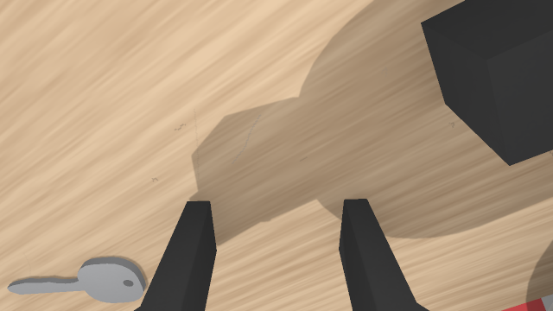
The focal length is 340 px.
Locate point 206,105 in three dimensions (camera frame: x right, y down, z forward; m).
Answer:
(-0.019, -0.014, 0.095)

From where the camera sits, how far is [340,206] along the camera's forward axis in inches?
4.49

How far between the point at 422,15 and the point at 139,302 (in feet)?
0.48

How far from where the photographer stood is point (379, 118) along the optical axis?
0.317ft

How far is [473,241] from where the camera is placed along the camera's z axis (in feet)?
0.40

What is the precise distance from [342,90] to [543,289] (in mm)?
124

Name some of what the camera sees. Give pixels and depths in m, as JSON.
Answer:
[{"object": "key", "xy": [92, 280], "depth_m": 0.130}]

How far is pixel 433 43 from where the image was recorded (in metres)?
0.08

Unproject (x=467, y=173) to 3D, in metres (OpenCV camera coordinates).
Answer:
(0.060, 0.006, 0.107)

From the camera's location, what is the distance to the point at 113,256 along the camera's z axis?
5.02 inches

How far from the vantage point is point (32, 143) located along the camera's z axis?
0.333ft

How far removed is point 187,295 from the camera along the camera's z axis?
82mm

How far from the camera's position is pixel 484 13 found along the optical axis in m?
0.07
